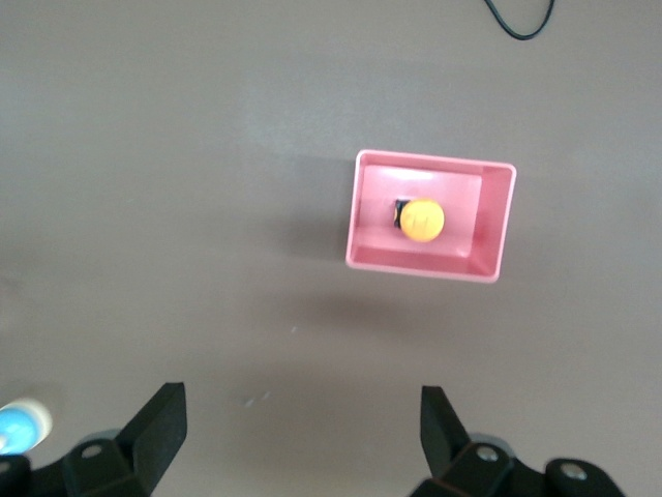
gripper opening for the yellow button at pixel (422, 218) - 40 millimeters.
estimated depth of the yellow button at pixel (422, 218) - 356 millimeters.
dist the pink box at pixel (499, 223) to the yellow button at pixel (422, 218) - 79 millimeters.
